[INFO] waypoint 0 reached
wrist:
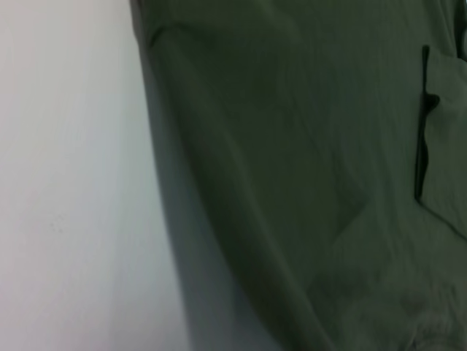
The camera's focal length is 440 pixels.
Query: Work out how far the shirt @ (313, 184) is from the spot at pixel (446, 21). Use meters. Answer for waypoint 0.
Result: around 0.346 m
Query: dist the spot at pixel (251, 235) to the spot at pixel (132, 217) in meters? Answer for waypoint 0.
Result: around 0.064 m
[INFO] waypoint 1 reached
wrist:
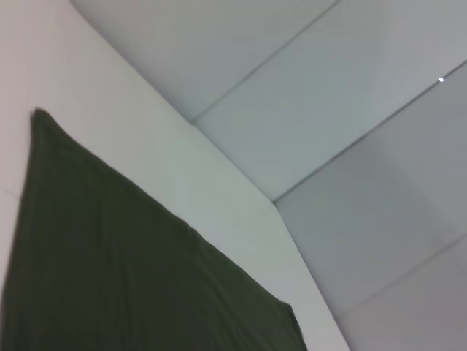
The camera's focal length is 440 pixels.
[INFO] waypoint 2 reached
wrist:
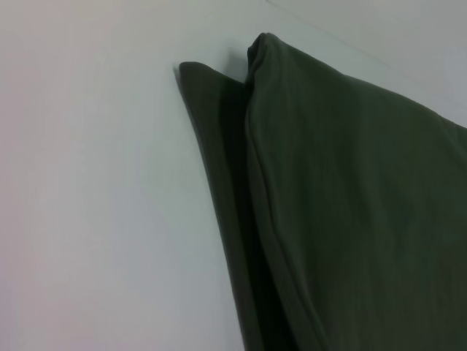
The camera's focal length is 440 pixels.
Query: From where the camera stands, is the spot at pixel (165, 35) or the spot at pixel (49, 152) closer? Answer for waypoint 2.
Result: the spot at pixel (49, 152)
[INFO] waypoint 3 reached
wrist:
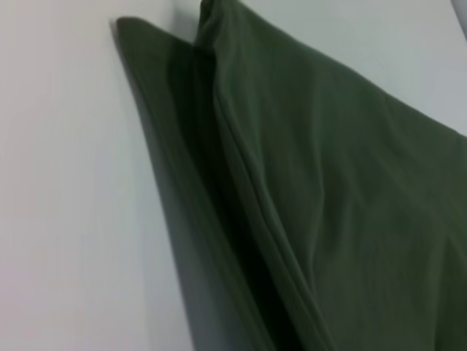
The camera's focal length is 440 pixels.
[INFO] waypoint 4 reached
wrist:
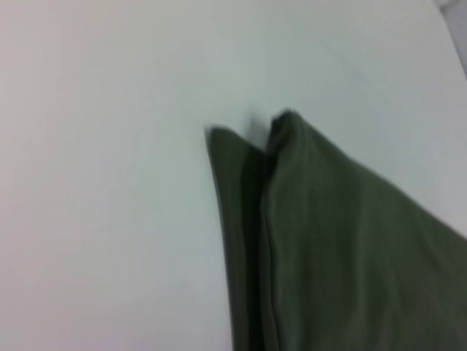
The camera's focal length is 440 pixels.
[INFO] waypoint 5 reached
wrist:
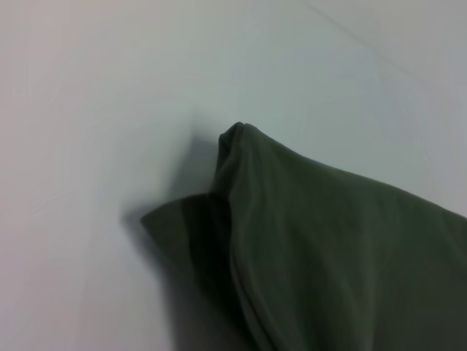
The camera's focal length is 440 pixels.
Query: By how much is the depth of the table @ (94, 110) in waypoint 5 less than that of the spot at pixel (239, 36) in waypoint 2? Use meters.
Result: 0.120 m
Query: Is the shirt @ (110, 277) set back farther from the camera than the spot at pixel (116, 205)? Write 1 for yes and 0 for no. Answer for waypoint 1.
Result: 0
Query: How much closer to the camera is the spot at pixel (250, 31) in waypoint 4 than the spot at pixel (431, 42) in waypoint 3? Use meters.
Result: 0.325 m
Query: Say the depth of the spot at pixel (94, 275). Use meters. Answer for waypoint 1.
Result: around 0.368 m
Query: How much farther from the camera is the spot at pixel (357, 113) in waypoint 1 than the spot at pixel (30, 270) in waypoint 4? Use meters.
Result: 0.994 m
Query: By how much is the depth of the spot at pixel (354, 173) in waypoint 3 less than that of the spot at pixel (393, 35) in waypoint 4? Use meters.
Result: 0.420 m
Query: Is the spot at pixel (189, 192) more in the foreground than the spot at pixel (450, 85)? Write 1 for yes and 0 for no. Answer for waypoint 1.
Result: 1
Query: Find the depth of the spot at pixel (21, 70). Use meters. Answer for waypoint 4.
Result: around 0.204 m
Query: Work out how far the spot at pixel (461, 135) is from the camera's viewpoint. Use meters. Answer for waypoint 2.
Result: around 0.471 m
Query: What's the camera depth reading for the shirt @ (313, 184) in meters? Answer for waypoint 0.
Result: around 0.277 m
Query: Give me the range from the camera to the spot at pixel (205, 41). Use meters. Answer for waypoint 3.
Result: around 0.277 m
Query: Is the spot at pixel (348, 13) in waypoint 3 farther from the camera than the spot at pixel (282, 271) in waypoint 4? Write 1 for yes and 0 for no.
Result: 1
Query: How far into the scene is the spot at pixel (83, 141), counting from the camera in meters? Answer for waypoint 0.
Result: around 0.171 m
